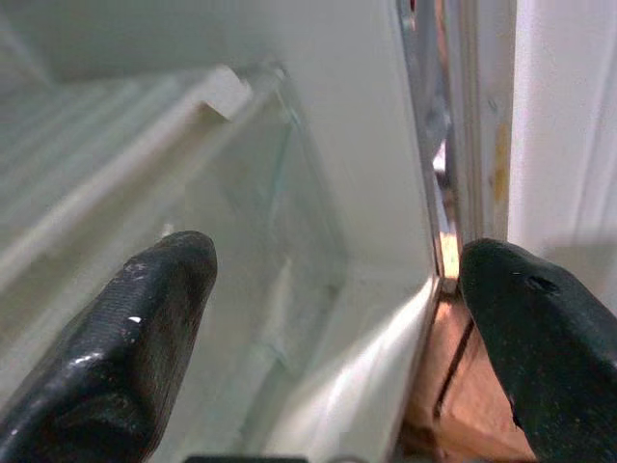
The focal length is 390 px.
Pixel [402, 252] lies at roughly 35.6cm from the camera.
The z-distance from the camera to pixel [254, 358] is 29.4cm.
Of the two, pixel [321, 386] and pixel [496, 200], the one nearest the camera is pixel [496, 200].
